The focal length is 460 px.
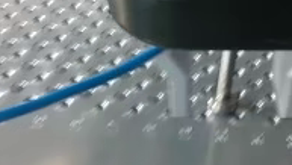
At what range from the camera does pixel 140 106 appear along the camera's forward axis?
268mm

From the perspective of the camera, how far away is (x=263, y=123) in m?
0.257

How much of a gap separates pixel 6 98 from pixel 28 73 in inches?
0.93

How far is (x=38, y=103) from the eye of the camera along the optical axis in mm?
266

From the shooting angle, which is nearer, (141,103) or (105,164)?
(105,164)

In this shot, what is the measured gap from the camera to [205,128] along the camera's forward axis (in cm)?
25.4

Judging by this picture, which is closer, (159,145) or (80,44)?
(159,145)

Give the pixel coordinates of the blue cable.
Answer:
(17,111)

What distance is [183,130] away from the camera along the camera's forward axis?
0.253m

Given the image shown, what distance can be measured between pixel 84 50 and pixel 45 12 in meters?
0.053

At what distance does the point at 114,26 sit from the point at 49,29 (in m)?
0.044

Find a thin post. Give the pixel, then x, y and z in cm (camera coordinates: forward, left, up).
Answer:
[224, 77], at (25.3, -4.4, 0.3)

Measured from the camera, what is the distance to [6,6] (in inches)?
13.68

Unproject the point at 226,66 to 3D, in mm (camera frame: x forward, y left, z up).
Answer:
(247, -44, 9)

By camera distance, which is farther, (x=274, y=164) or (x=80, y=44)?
(x=80, y=44)

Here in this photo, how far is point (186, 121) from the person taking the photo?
0.258 metres

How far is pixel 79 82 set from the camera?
279mm

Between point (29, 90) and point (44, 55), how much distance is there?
0.033 m

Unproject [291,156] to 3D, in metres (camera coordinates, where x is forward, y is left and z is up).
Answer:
(0.238, -0.077, -0.040)
